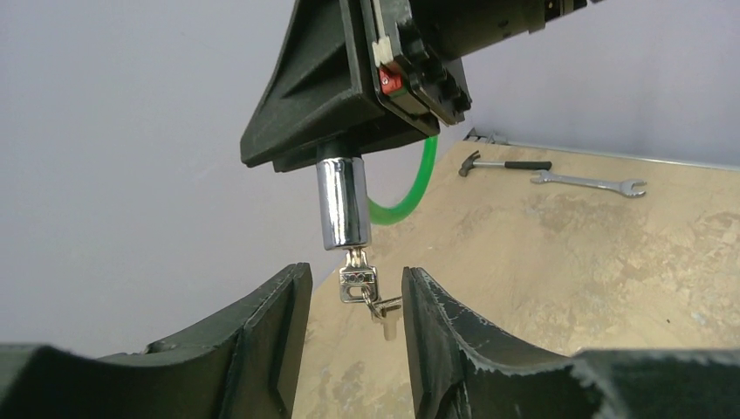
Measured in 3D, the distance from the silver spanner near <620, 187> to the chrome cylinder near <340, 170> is 55.3cm.
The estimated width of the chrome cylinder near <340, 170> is 2.0cm.
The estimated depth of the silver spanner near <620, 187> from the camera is 56.2cm.
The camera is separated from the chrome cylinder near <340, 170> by 16.5cm.
